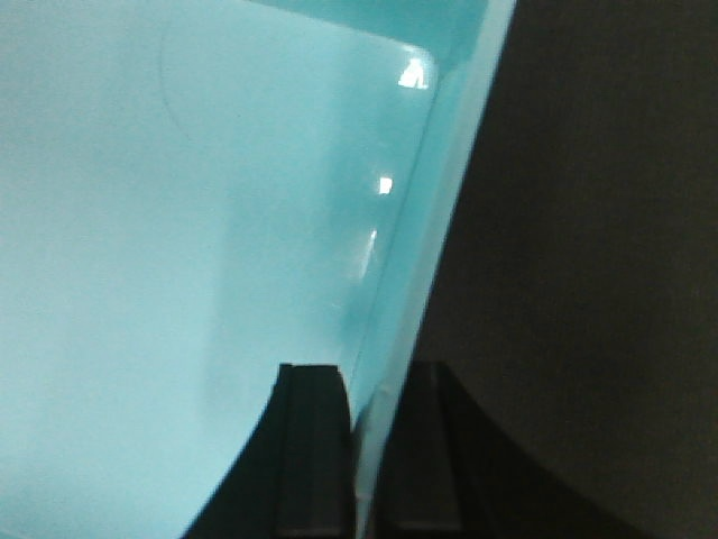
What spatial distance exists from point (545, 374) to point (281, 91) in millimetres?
162

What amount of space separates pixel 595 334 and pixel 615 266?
31mm

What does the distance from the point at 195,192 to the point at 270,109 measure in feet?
0.123

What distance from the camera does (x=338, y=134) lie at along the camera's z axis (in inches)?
7.21

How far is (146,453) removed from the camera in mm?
191

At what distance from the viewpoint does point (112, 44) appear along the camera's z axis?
0.186 m

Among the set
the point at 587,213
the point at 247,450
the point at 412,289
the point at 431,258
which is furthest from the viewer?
the point at 587,213

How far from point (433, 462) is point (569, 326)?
178 millimetres

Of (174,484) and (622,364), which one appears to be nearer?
(174,484)

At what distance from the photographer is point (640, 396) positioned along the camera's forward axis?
24.5cm

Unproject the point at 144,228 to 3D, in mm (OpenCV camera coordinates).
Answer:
(-73, -8, 189)

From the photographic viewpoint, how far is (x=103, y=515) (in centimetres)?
19.1

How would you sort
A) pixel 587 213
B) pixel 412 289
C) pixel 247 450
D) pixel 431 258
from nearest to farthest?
pixel 247 450 < pixel 412 289 < pixel 431 258 < pixel 587 213

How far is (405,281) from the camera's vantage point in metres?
0.163

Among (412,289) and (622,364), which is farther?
(622,364)

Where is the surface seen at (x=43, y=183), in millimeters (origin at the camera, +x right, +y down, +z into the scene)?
(-108, -23, 191)

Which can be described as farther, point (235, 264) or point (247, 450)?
point (235, 264)

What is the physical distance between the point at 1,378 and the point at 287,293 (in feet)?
0.339

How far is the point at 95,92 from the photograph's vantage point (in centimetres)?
18.8

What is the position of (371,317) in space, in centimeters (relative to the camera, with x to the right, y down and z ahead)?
(0.4, 2.1, 18.3)

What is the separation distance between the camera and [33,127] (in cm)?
19.0

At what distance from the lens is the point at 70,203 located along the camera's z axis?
0.624 feet
